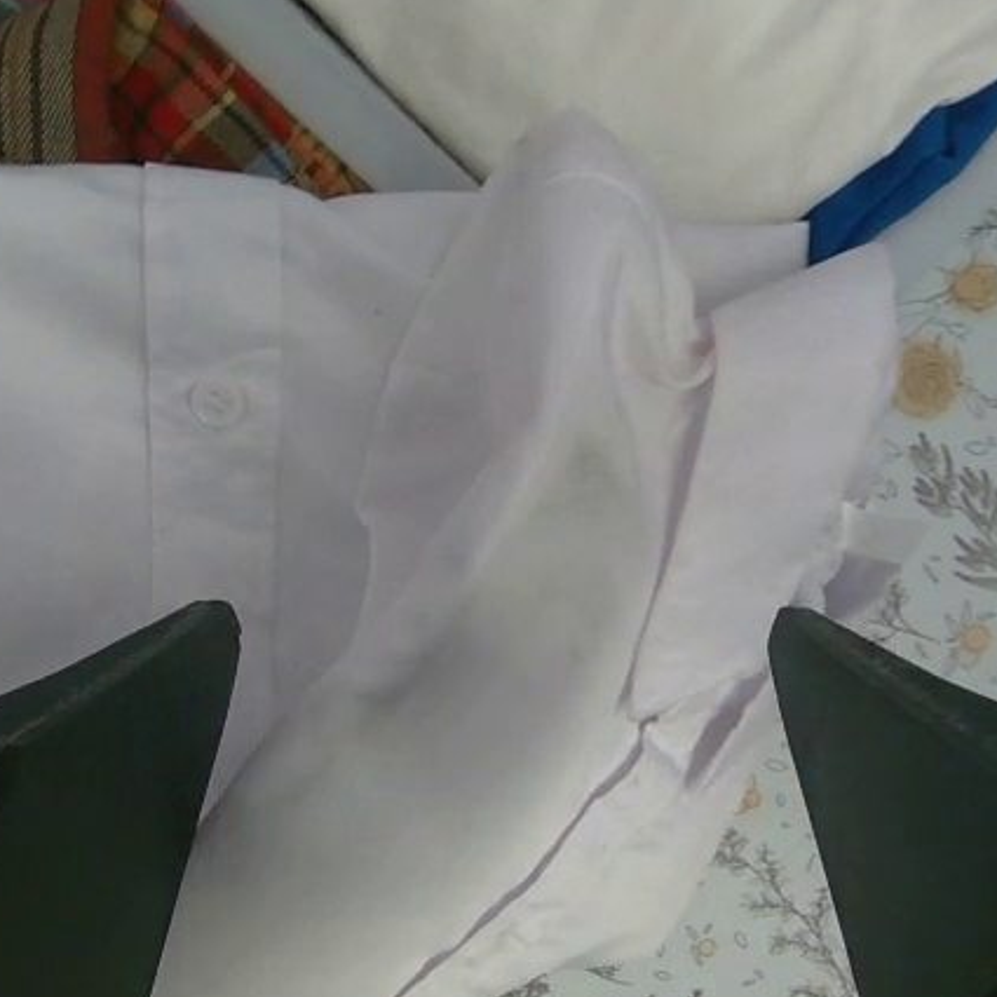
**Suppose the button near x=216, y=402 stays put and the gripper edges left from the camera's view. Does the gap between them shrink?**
yes

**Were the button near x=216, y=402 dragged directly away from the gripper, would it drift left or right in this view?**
left

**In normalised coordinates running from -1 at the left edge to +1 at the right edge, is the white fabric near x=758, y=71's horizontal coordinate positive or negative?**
positive

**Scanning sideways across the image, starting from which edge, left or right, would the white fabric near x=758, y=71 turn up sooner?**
right

